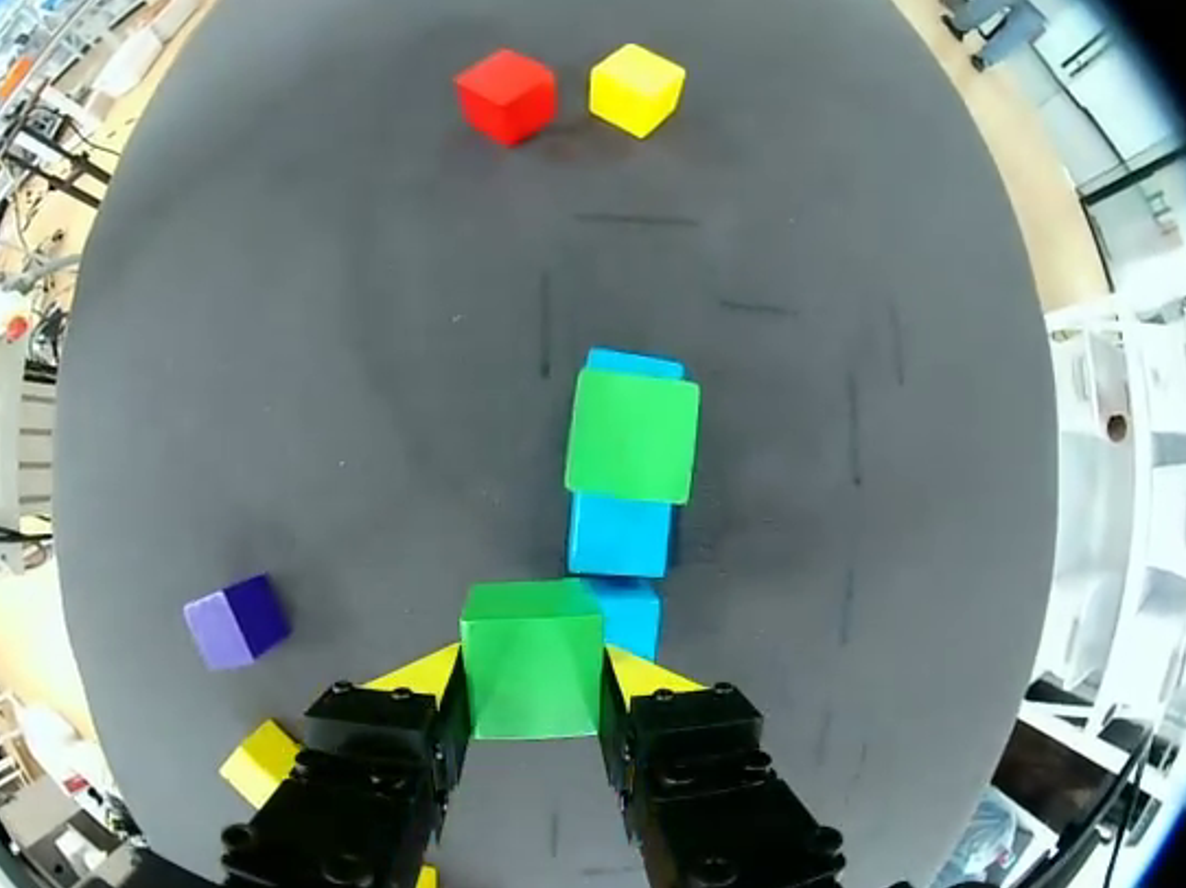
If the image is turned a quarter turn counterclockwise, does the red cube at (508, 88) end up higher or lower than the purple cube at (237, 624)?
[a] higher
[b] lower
a
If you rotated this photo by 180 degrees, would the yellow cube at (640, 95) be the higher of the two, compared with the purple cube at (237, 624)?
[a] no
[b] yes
a
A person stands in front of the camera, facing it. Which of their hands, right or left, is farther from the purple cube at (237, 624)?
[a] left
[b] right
a
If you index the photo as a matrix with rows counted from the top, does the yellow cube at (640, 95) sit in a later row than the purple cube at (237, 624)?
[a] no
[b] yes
a
